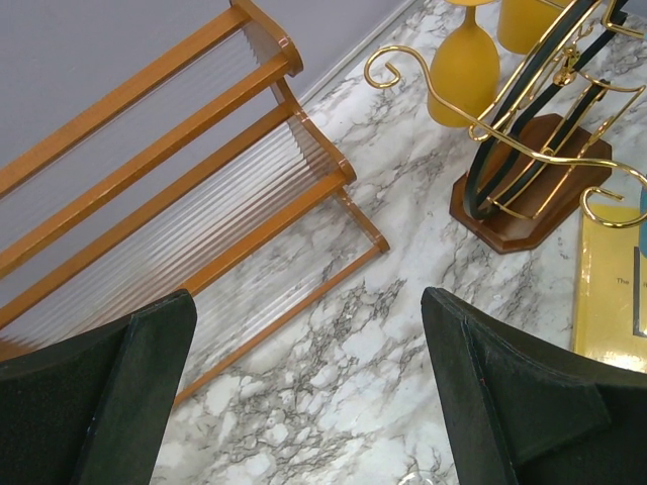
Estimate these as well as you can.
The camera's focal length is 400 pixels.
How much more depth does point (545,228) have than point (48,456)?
around 436 mm
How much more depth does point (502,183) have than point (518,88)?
around 228 mm
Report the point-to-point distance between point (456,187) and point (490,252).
around 104 mm
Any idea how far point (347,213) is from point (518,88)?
around 321 mm
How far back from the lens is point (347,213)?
around 594 mm
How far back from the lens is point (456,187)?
around 561 mm
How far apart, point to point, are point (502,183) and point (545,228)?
around 81 mm
